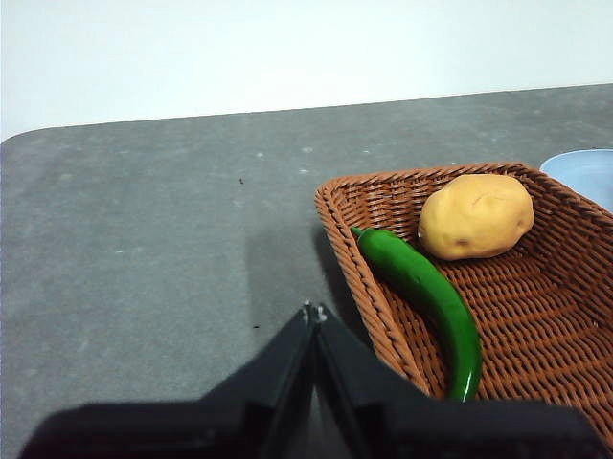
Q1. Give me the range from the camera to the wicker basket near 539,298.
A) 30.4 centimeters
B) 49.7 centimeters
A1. A)

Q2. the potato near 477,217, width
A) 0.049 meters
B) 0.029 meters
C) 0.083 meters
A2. C)

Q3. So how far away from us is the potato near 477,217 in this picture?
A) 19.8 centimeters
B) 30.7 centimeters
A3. B)

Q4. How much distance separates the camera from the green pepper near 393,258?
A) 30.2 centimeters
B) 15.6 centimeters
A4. A)

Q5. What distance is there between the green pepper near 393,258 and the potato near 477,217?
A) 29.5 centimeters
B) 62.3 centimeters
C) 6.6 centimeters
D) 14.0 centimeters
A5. C)

